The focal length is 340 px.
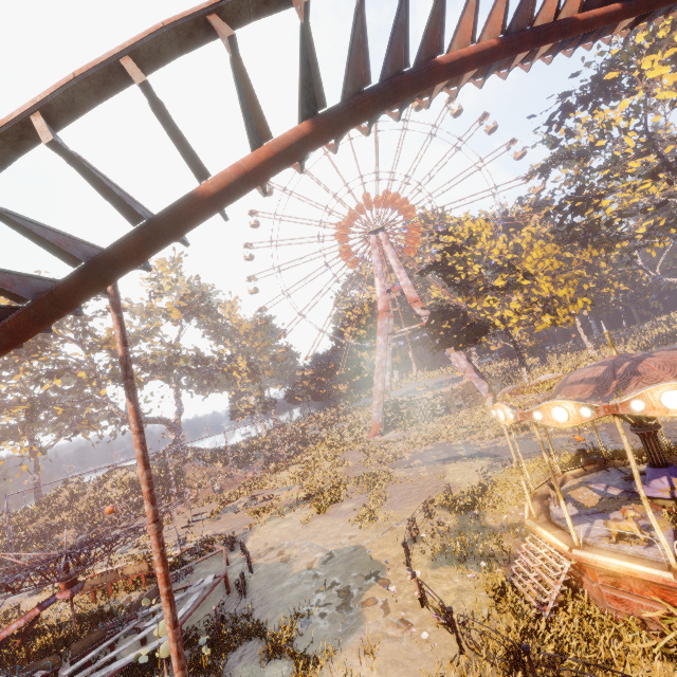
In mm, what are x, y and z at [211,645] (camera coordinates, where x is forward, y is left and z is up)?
(11070, 4169, -10050)

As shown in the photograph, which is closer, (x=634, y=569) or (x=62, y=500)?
(x=634, y=569)

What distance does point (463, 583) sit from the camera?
10.9m

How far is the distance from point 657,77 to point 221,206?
135 ft

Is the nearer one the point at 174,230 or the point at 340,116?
the point at 174,230

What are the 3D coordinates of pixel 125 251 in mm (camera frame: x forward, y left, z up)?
(3924, 2471, 1012)

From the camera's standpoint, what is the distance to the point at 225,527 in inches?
894

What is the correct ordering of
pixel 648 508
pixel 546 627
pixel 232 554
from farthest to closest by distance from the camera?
pixel 232 554 → pixel 546 627 → pixel 648 508

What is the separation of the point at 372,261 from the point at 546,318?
2564 centimetres

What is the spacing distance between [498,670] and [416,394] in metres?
63.2

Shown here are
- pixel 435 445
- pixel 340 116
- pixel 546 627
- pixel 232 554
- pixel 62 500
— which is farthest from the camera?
pixel 62 500

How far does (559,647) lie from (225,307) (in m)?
78.8

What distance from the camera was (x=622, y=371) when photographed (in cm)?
916

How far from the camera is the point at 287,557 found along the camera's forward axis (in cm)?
1602

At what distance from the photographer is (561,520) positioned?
33.6ft

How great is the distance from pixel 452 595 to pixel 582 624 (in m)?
3.36

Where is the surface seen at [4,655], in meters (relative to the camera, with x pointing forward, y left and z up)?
(13.51, 13.32, -12.64)

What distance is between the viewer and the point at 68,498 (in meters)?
39.6

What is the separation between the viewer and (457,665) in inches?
306

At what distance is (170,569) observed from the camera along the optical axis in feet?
55.7

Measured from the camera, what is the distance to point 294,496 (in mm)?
25859

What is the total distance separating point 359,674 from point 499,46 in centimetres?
1383

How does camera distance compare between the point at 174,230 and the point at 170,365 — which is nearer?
the point at 174,230
